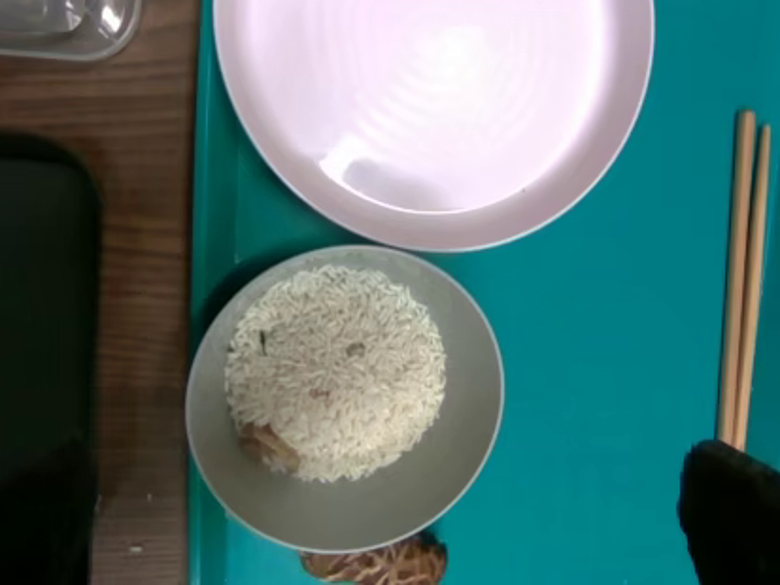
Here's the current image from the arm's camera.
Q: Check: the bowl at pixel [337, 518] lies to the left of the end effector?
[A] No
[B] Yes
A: B
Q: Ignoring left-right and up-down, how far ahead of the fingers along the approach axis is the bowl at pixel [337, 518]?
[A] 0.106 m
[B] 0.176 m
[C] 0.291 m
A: A
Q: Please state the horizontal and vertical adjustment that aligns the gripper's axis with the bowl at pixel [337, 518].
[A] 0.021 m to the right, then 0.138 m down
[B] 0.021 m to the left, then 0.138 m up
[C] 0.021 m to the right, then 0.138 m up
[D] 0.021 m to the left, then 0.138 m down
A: D
